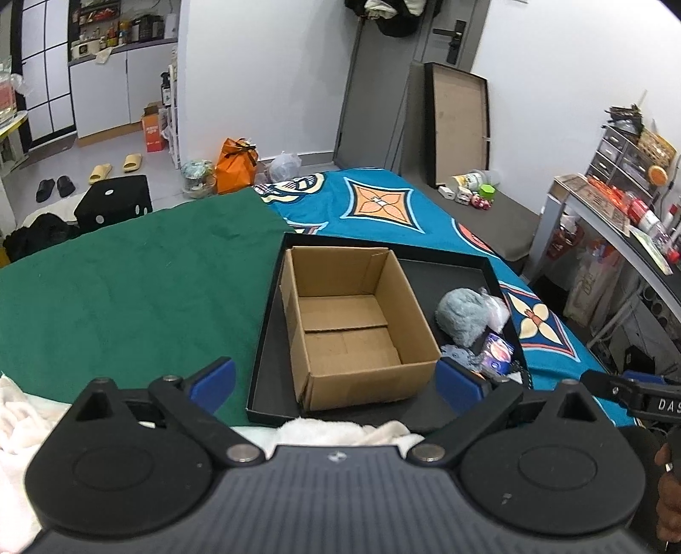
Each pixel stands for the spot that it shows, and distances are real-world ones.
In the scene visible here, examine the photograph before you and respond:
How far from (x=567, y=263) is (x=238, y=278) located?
0.963 meters

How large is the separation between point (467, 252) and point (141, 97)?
2.372m

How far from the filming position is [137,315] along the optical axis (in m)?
0.396

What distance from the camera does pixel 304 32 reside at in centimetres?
113.1

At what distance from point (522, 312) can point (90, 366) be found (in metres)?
0.698

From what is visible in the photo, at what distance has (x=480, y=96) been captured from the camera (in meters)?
0.869

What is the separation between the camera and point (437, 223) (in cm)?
66.1

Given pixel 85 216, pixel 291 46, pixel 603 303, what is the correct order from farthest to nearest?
pixel 291 46
pixel 85 216
pixel 603 303

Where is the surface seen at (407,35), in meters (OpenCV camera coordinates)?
(0.309, -1.060, 1.013)

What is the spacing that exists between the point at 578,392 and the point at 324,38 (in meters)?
1.665

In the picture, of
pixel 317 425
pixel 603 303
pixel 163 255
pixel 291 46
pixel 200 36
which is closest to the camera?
pixel 317 425

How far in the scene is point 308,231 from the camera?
0.584m

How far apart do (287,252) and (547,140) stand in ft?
3.030

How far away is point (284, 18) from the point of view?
103.8 cm

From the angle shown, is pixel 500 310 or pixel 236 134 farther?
pixel 236 134

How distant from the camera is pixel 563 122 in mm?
689

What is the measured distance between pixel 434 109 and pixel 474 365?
70.9 cm

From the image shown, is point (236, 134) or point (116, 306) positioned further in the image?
point (236, 134)

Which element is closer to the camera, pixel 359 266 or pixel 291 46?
pixel 359 266

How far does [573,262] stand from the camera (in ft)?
2.590

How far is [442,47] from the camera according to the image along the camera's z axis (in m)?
0.930

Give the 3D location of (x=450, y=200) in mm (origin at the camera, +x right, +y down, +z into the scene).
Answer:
(328, -240, 836)

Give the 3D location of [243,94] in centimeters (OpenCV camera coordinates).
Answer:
(-43.1, -89.6, 125.7)
